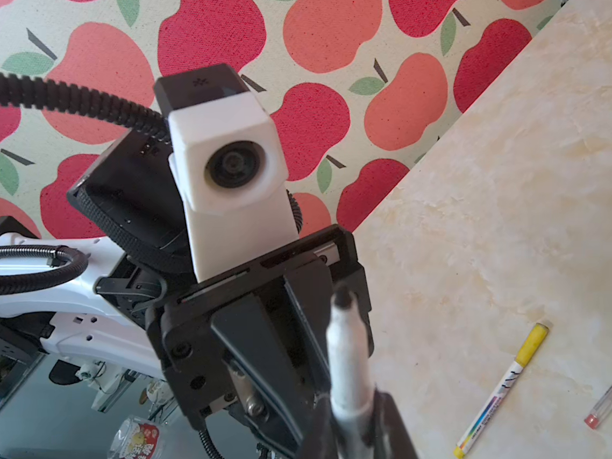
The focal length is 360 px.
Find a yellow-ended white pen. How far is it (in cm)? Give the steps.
Position in the image: (539, 331)
Edges: (456, 456), (543, 325)
Size in pixels = sqrt((543 - 456)**2 + (456 - 325)**2) = 157 px
Physical size ~ 14.1 cm
Depth = focal length * physical size / size in pixels = 360 * 14.1 / 157 = 32.3 cm
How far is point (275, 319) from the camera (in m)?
0.140
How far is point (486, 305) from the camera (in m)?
0.409
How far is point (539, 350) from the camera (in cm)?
34.4
